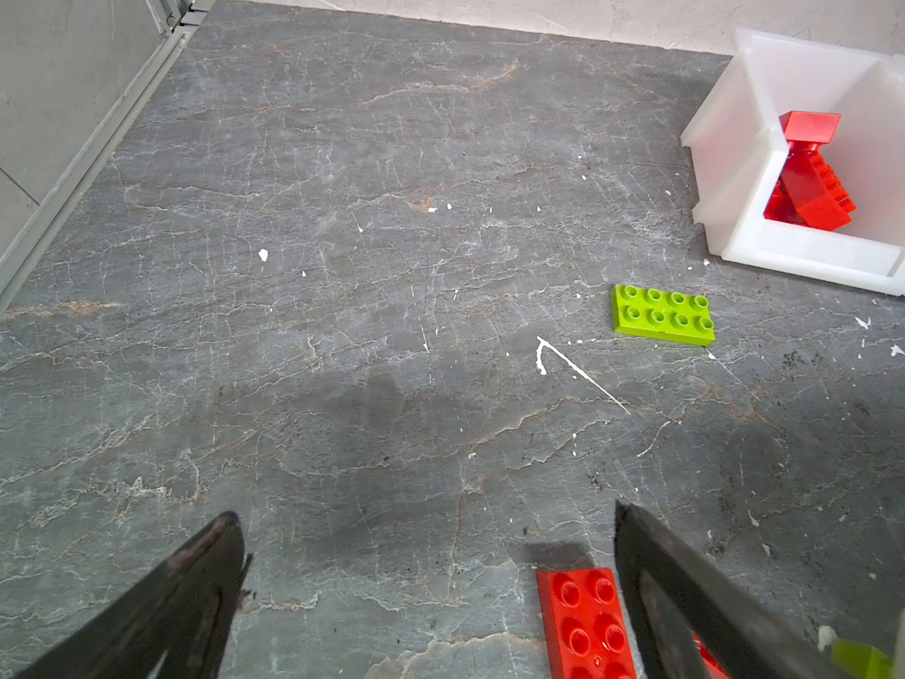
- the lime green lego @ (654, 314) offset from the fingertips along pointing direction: 0.167 m
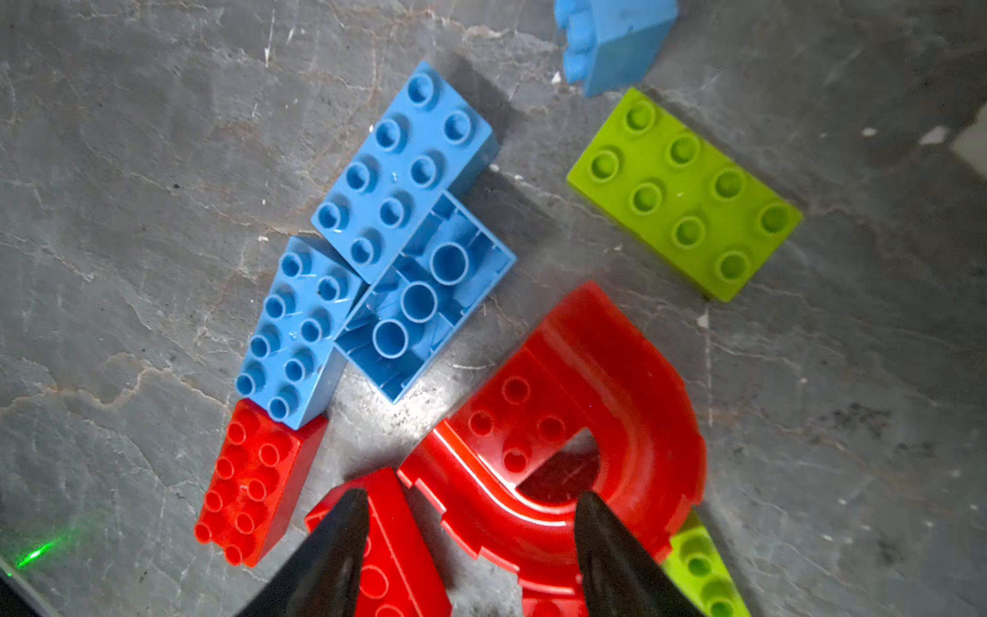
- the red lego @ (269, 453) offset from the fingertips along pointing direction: 0.038 m
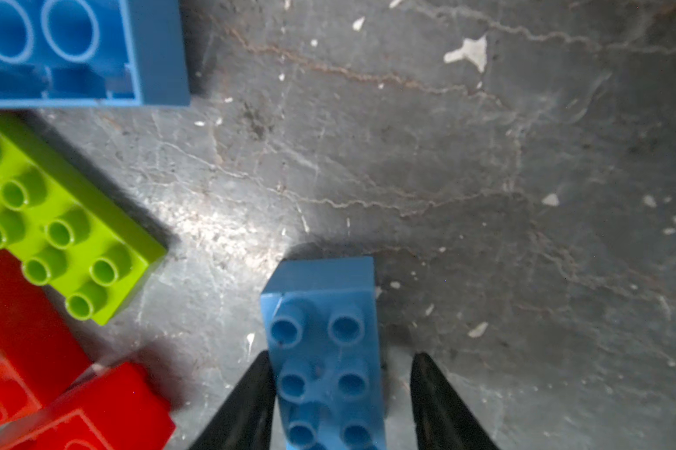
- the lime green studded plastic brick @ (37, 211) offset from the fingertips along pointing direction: 0.021 m
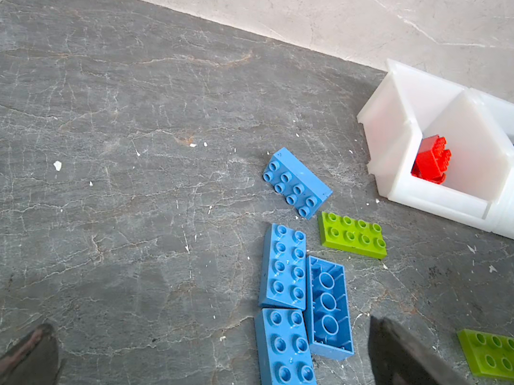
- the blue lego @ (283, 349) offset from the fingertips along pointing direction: 0.082 m
